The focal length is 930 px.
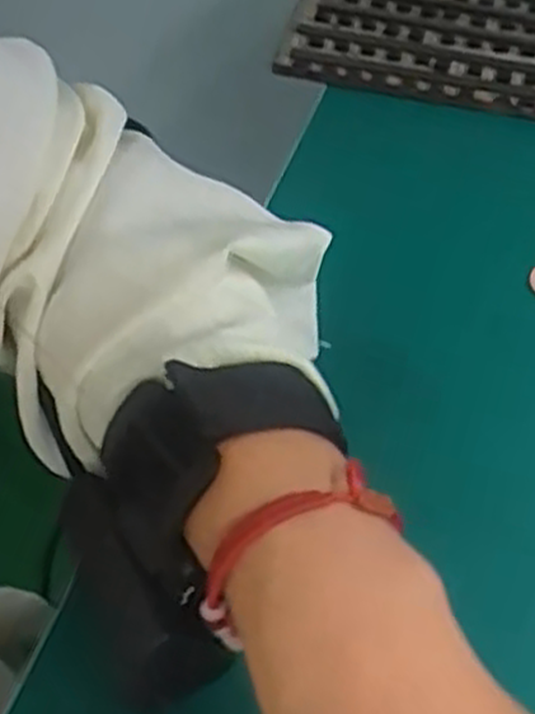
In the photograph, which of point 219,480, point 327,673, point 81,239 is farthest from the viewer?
point 81,239

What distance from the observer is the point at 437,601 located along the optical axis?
8.27 inches

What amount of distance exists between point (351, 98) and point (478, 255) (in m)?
0.132

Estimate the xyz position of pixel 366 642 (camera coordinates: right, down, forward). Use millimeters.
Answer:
(21, 61, 194)

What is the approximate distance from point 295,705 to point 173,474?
0.212 feet

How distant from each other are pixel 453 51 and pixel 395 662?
1.429ft

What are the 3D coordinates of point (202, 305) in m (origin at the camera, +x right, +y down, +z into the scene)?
(-0.018, -0.014, 0.256)

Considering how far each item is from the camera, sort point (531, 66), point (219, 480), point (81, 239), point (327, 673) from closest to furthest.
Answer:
point (327, 673), point (219, 480), point (81, 239), point (531, 66)

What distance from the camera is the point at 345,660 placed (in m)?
0.192

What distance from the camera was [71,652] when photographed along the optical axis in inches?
10.84

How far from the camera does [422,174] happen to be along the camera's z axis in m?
0.552

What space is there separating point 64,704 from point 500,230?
0.389 meters

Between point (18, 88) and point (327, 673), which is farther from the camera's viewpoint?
point (18, 88)

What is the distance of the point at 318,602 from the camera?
20.0 cm

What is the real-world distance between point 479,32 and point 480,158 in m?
0.084

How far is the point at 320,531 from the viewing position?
212mm

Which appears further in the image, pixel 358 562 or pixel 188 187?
pixel 188 187

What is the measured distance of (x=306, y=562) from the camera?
207 mm

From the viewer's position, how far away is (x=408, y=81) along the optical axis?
521 mm

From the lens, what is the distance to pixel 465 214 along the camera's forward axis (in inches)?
22.17

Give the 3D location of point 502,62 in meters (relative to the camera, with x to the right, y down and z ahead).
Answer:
(0.135, -0.168, 0.529)

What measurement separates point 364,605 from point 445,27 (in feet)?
1.463

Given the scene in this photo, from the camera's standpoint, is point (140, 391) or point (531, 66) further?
point (531, 66)
